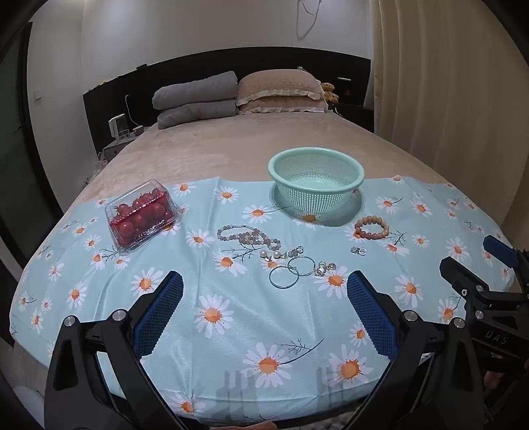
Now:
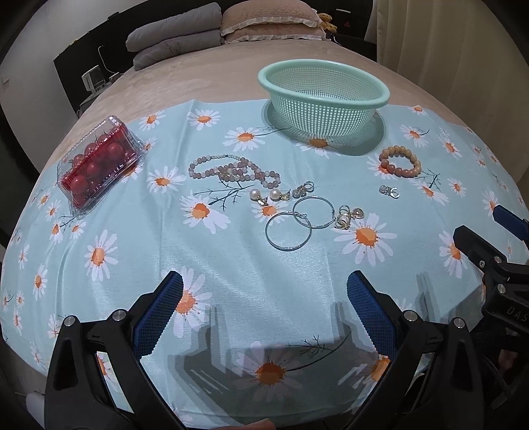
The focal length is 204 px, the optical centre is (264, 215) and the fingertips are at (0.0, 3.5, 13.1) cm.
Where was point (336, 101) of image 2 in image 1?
[319, 191]
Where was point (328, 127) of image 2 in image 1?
[316, 207]
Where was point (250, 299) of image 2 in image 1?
[257, 315]
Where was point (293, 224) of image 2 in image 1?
[287, 273]
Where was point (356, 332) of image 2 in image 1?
[328, 339]
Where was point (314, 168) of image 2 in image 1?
[304, 237]
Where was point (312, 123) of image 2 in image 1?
[305, 205]
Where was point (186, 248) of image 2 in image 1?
[217, 284]
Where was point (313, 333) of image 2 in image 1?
[297, 337]
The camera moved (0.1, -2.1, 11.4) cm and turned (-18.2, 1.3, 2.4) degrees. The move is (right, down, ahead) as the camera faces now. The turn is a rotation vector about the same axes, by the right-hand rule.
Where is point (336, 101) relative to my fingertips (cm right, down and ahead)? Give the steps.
In image 1: (319, 191)
Lens distortion: too large to triangulate
Depth ~ 19.8 cm
Right of the camera ~ 8.3 cm
Down from the camera ~ -13.1 cm
Offset = (right, down, depth) - fingertips = (8.3, -13.1, 19.8) - (0.0, 3.5, 13.1) = (8.3, -16.6, 6.7) cm
Between the fingers? no
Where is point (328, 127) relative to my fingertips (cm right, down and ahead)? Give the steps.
In image 1: (316, 207)
Lens distortion: too large to triangulate
Depth ~ 24.6 cm
Right of the camera ~ 8.6 cm
Down from the camera ~ -11.8 cm
Offset = (right, down, depth) - fingertips = (8.6, -11.8, 24.6) - (0.0, 3.5, 13.1) = (8.6, -15.3, 11.5) cm
Between the fingers? no
